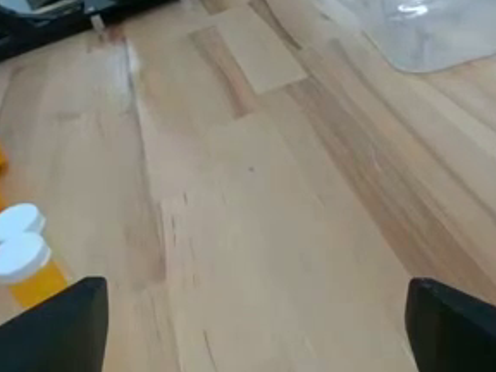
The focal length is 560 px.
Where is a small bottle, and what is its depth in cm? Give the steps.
Position in the image: (26, 271)
Edges: (2, 284), (51, 255)
Apparent span = √((51 − 2)² + (284 − 255)²) = 57 px
Real span ≈ 2.4 cm
Depth = focal length × real span ÷ apparent span = 560 × 2.4 ÷ 57 = 23.6 cm
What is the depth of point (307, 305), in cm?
25.4
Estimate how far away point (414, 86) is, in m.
0.371
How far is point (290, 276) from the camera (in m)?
0.271
